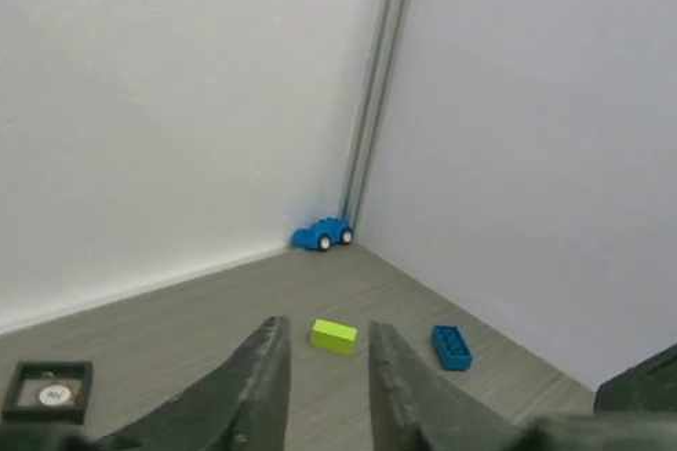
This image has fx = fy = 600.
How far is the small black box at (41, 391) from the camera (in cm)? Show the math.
Actual size: about 7.1 cm
Edges: (9, 390), (89, 393)
Size in pixels = sqrt((89 - 9)^2 + (393 - 390)^2) = 80 px
Distance = focal length * actual size / size in pixels = 600 * 7.1 / 80 = 53.2 cm
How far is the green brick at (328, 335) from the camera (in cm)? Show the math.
Actual size: about 5.2 cm
Edges: (311, 331), (354, 342)
Size in pixels = sqrt((354 - 311)^2 + (342 - 331)^2) = 44 px
Distance = focal length * actual size / size in pixels = 600 * 5.2 / 44 = 70.9 cm
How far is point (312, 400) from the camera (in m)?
0.63
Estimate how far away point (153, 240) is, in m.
0.76
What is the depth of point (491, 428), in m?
0.08
